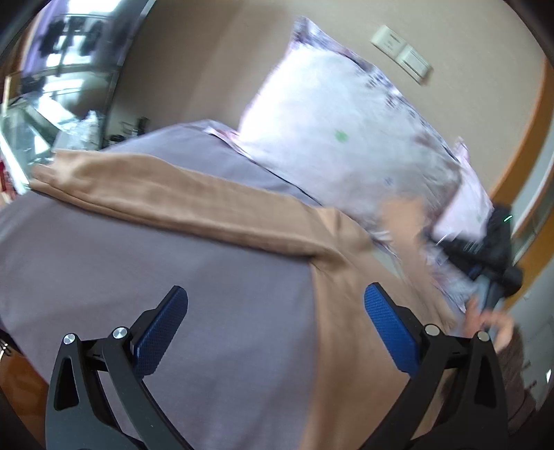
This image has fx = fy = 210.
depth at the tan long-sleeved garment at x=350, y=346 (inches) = 7.8
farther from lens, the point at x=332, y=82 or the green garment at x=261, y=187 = Not in frame
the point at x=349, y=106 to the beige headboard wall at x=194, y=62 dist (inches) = 19.4
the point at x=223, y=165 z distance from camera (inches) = 13.6
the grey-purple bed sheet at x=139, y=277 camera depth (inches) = 5.5
